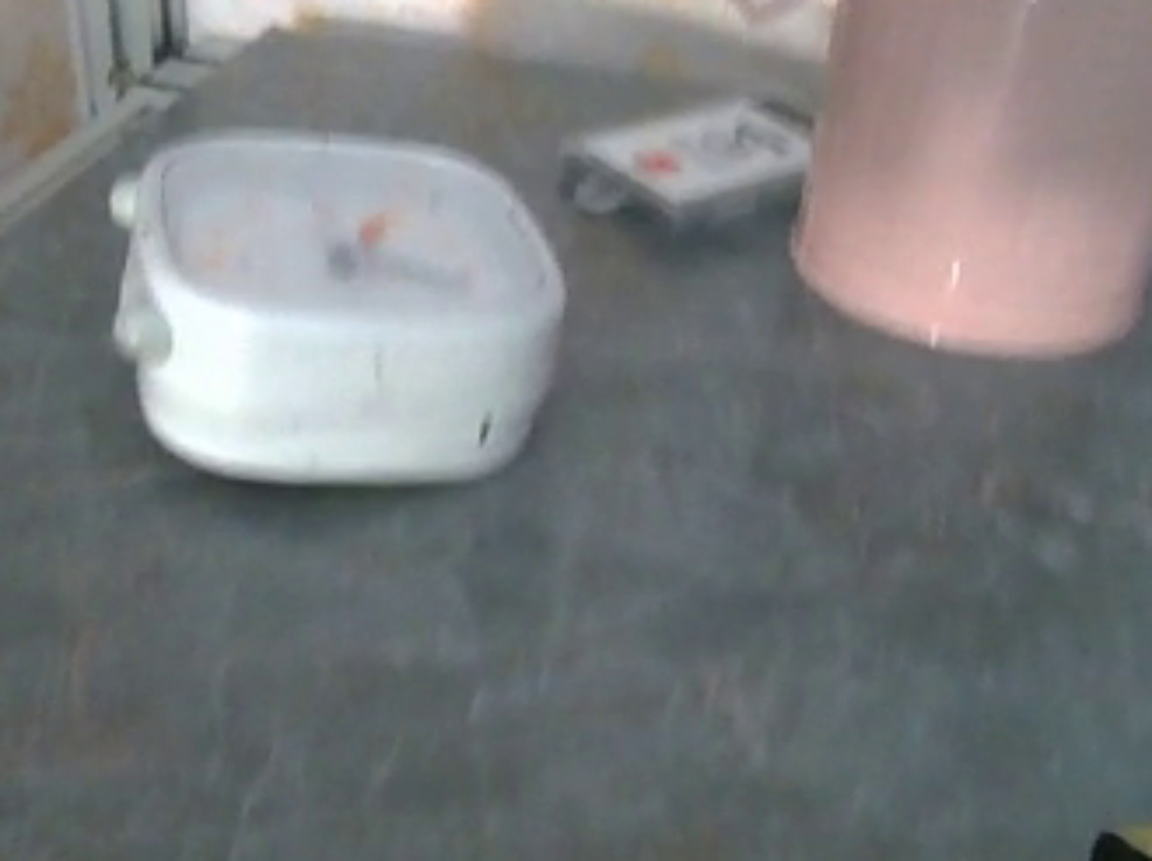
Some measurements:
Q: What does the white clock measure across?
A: 8.9cm
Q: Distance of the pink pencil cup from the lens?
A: 29.4cm
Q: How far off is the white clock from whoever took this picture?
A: 27.5cm
